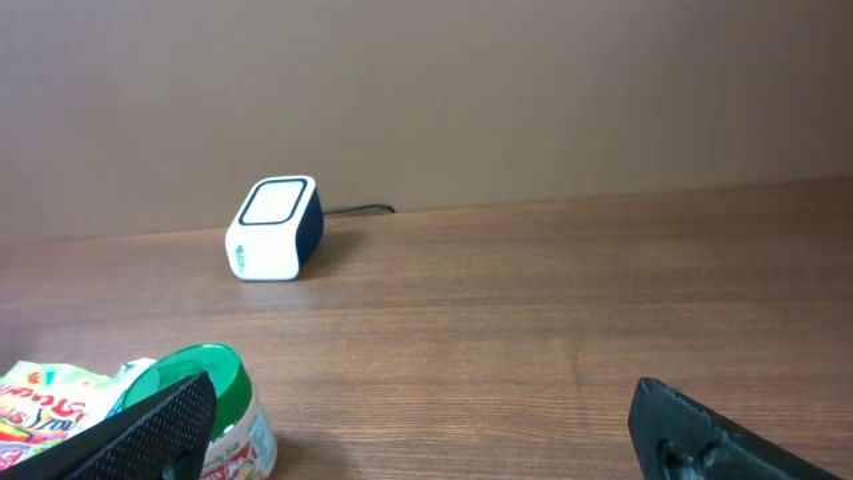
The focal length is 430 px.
1. The jar is how far from the camera?
0.240 m
2. Gripper needs to go left or right to reach the jar?
left
3. Which way, up or down in its own camera frame, should the end effector shift to point directly at the jar?
down
